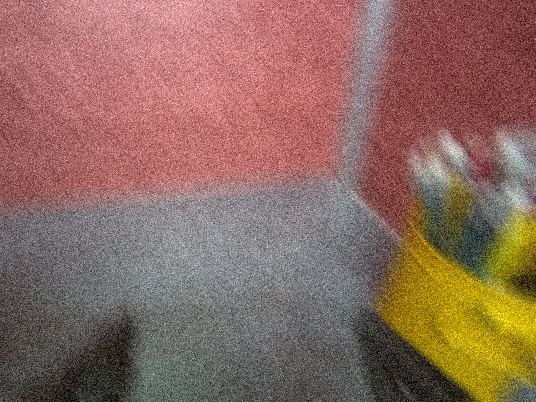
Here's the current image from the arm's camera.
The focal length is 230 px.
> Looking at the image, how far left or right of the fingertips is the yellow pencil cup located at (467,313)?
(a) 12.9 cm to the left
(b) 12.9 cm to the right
(b)
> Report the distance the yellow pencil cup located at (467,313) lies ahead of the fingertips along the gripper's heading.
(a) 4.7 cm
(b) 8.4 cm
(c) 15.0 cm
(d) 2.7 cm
(d)
